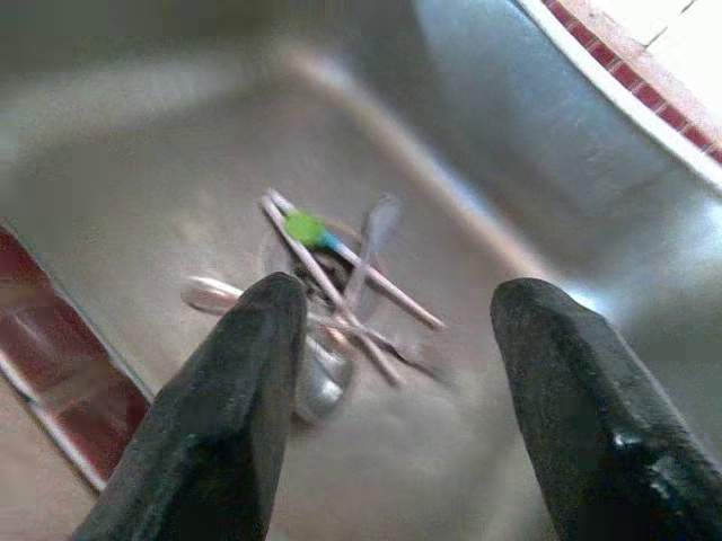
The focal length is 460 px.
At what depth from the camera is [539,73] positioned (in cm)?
30.1

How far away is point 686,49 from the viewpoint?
1.059ft

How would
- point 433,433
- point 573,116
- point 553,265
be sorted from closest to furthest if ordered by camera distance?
point 433,433, point 573,116, point 553,265

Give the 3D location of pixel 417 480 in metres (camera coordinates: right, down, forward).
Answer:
(0.031, 0.118, 0.250)

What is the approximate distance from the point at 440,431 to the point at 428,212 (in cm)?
17.2

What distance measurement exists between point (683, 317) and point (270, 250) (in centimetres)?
26.1

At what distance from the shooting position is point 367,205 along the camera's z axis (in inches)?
13.58

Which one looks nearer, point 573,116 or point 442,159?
point 573,116

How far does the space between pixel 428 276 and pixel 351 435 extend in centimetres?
13.1

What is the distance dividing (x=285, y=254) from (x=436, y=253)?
4.66 inches

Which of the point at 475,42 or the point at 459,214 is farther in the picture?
the point at 459,214

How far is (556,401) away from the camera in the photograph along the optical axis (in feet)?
0.23

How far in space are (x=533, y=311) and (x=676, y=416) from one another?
0.091 feet

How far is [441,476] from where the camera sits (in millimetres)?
255

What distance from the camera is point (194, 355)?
0.07 m

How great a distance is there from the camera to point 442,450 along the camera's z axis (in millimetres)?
263

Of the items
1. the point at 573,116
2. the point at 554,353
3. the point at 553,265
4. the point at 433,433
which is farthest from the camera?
the point at 553,265

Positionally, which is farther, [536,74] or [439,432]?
[536,74]

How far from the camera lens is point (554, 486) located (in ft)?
0.24

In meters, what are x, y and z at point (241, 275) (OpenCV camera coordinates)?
(-0.073, 0.005, 0.279)

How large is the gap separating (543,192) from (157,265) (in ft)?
0.89

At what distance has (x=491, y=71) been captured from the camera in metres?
0.32

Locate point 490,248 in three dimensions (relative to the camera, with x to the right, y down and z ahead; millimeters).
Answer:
(105, -15, 368)
